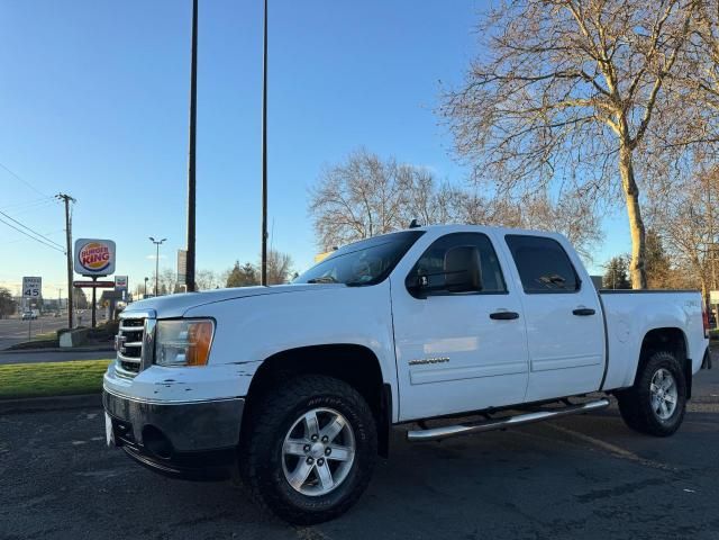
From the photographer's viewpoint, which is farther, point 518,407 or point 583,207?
point 583,207

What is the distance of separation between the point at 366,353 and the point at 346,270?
39.4 inches

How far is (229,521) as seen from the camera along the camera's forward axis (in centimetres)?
382

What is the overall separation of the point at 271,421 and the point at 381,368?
87cm

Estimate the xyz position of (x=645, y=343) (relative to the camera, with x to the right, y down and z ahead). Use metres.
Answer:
(3.04, 0.78, 6.16)

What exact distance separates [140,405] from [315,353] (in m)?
1.16

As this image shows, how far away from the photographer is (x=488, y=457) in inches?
213

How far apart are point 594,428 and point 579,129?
45.6 ft

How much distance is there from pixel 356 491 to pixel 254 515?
0.71 m

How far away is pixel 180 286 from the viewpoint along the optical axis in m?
17.3

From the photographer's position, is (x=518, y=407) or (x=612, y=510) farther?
(x=518, y=407)

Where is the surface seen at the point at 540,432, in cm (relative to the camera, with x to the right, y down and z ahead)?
(200, 179, 637)

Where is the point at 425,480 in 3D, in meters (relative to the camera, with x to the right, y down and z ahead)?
(0.53, 1.71, 4.71)

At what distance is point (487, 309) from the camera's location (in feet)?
14.9

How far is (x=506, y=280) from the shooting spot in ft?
15.9

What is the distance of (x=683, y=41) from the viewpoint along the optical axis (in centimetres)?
1569

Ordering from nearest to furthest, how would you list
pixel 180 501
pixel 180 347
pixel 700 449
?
1. pixel 180 347
2. pixel 180 501
3. pixel 700 449

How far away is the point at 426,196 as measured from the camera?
41.4 m

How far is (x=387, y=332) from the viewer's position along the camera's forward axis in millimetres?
4059

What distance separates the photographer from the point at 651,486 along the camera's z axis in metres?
4.52

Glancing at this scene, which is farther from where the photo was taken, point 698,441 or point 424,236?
point 698,441

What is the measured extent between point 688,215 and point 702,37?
32053mm

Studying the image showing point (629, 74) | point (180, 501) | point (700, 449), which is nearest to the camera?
point (180, 501)
